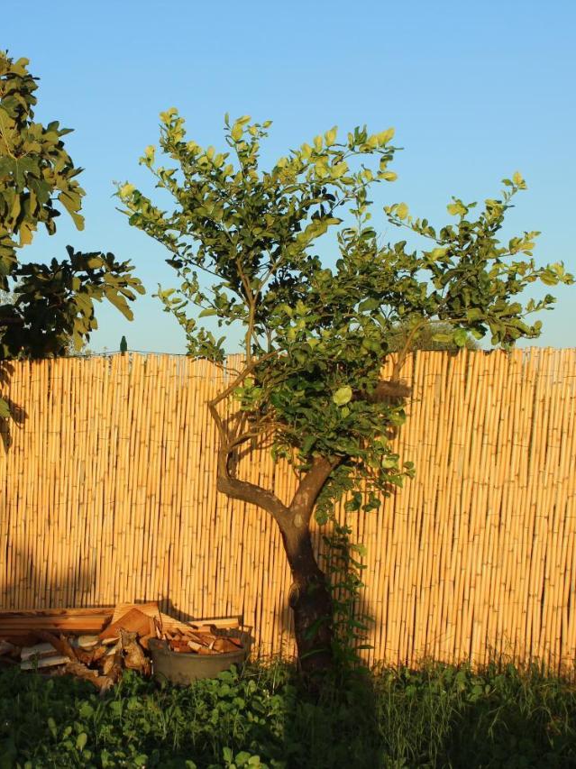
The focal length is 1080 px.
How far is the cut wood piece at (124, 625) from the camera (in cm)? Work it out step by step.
Edges: (99, 635), (156, 631)
True size ~ 34.3 cm
Size in pixels = sqrt((156 - 99)**2 + (635 - 631)**2) = 57 px
Distance = focal length * true size / size in pixels = 1080 * 34.3 / 57 = 649.9 cm
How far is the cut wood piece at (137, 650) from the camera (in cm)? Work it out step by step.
Edges: (133, 631), (141, 673)
True size ~ 25.0 cm
Size in pixels = sqrt((141 - 133)**2 + (673 - 631)**2) = 43 px
Distance = focal length * true size / size in pixels = 1080 * 25.0 / 43 = 627.9 cm
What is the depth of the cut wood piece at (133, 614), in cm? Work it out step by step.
Edges: (111, 617), (160, 612)
True size ~ 29.8 cm
Size in pixels = sqrt((160 - 111)**2 + (617 - 612)**2) = 49 px
Distance = focal length * true size / size in pixels = 1080 * 29.8 / 49 = 656.8 cm
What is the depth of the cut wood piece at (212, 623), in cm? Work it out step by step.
Edges: (188, 624), (242, 621)
True size ~ 32.7 cm
Size in pixels = sqrt((242 - 188)**2 + (624 - 621)**2) = 54 px
Distance = focal length * true size / size in pixels = 1080 * 32.7 / 54 = 654.0 cm
